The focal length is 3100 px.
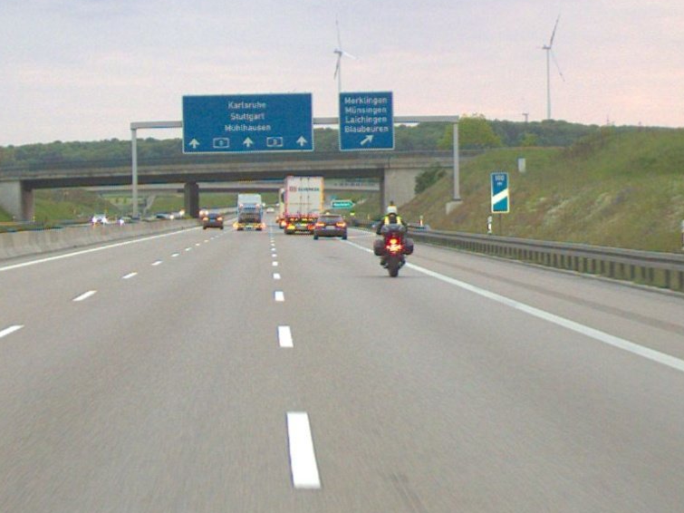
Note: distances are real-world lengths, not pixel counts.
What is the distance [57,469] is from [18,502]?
1.98 m

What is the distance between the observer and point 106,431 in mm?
20941

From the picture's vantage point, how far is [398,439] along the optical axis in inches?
815

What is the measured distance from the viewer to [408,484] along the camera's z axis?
17.4 m

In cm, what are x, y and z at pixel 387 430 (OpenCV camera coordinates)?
(31, 119, 2120)

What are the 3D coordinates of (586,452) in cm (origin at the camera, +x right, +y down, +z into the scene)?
(153, 122, 1955)

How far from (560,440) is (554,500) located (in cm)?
400

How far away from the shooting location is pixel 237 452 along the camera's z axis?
19243 mm

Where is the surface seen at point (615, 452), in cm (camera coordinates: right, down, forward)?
(173, 123, 1966)

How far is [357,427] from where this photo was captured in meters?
21.8

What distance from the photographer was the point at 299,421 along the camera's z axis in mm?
22226

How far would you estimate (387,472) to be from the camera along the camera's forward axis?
18052mm

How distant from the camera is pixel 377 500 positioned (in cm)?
1634

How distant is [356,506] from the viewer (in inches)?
632
